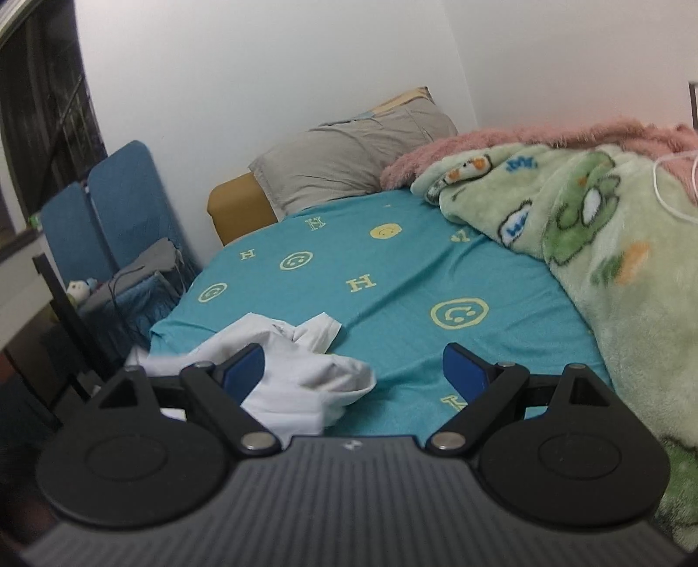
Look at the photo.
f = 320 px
<question>does the point at <107, 78> sit further than 400 millimetres away from the lens</question>
<answer>Yep.</answer>
<question>The point at <254, 39> — depth? Answer in mm. Leave out the unit.</question>
<answer>983</answer>
<question>In this picture, how far from the camera is the point at <299, 212>? Answer in mm. Leave out the unit.</question>
<answer>943</answer>
<question>Distance between the point at <107, 78> and the point at <287, 95> please
Answer in mm. Leave out the unit.</question>
<answer>880</answer>
